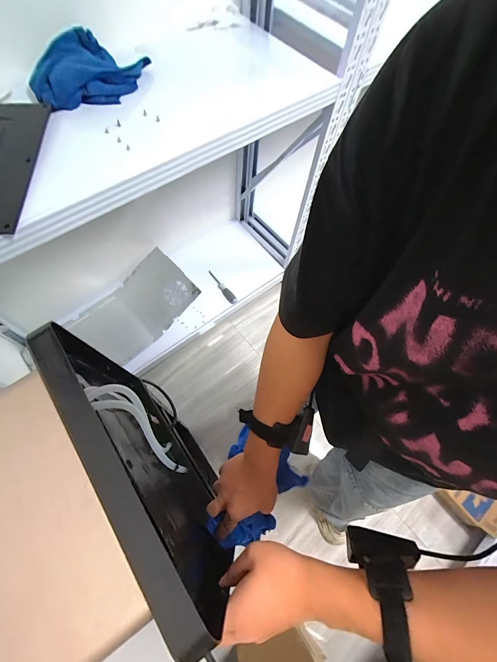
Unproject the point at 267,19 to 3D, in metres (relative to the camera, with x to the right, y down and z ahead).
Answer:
(0.058, -0.929, 0.880)

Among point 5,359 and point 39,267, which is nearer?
point 39,267

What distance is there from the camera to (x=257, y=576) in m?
0.287

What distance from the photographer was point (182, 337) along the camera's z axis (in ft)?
4.135

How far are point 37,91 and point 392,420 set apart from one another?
87.6cm

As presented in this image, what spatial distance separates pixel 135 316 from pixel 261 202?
831 millimetres

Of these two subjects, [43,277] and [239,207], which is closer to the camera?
[43,277]

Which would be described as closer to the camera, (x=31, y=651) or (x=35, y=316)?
(x=31, y=651)

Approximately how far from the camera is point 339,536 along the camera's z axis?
105.5 centimetres

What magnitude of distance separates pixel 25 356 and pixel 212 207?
1.000 m

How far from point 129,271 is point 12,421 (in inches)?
44.55

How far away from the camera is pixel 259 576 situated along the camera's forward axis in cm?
28.7

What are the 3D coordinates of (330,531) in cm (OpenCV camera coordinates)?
(29.6, 72.6, 107.2)

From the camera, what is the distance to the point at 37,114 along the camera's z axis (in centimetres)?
60.1

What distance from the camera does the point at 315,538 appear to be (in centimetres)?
108.3

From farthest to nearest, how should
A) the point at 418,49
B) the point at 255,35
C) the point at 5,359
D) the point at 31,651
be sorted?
the point at 5,359
the point at 255,35
the point at 31,651
the point at 418,49

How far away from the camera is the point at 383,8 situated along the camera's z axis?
666 millimetres

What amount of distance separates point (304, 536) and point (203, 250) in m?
1.319

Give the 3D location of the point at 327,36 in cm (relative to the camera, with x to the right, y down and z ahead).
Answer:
(27.0, -100.6, 101.0)

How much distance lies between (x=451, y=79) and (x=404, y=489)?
2.012ft

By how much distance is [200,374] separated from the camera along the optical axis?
132.8 centimetres

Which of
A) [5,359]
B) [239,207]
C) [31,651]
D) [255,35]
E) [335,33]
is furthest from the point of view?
[239,207]

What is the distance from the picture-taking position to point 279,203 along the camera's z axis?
1527 mm
